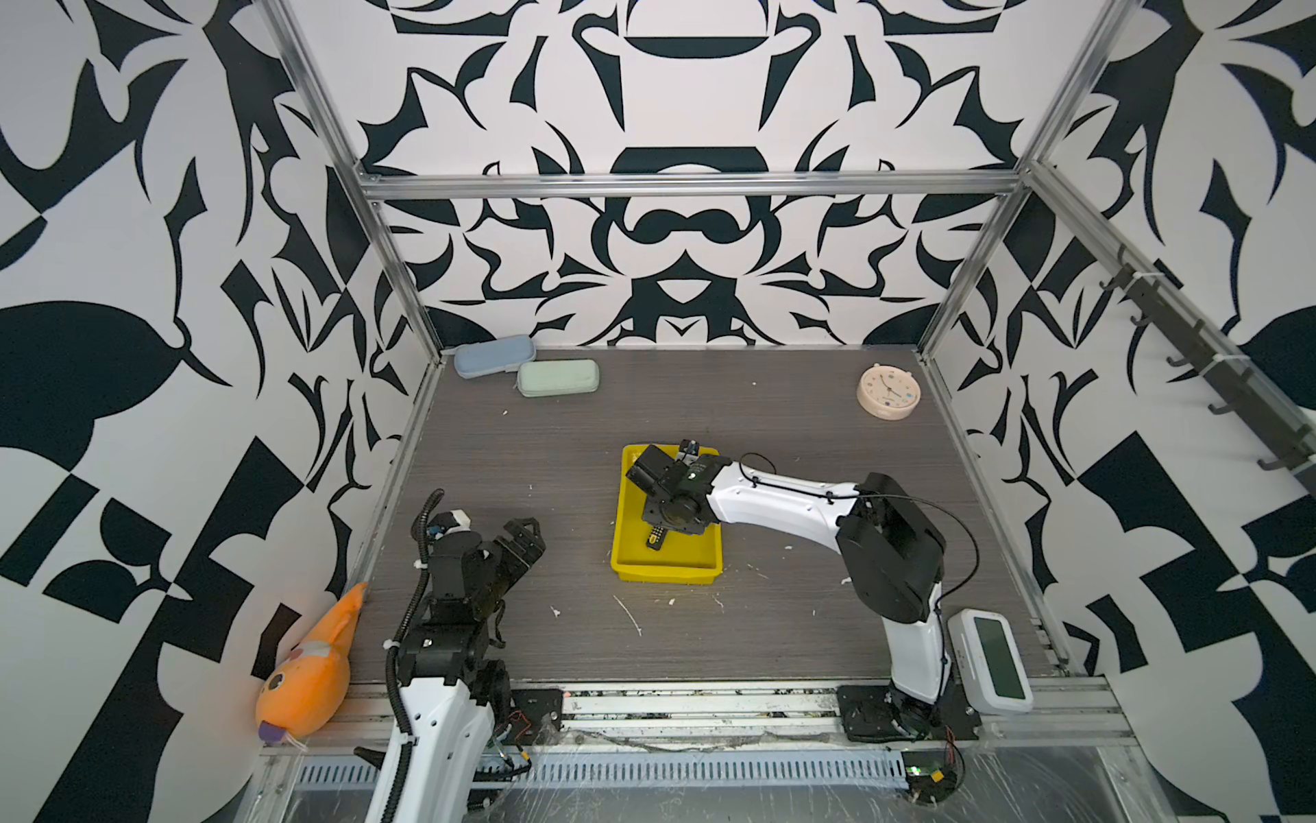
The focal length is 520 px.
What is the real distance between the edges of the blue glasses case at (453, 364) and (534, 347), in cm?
18.4
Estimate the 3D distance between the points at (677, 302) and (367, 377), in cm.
66.2
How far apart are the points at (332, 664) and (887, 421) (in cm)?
106.3
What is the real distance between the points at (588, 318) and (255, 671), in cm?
85.3
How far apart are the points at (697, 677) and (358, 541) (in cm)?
66.8
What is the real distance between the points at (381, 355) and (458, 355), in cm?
16.8
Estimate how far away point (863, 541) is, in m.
0.49
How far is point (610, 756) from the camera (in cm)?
72.5
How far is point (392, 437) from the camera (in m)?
1.10
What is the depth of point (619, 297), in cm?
117.6
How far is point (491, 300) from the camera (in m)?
1.17
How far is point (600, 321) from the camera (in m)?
1.23
